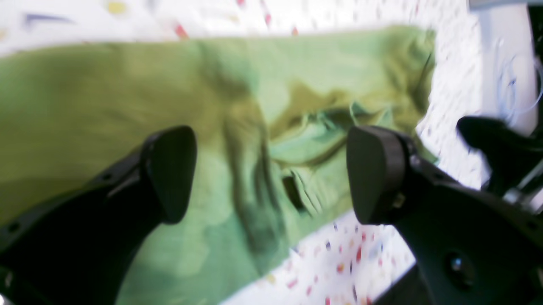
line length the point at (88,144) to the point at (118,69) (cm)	4.4
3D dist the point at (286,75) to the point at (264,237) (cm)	13.7
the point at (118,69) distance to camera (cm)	12.7
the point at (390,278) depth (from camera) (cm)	31.1
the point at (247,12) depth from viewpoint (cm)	17.2
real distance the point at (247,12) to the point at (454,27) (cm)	44.1
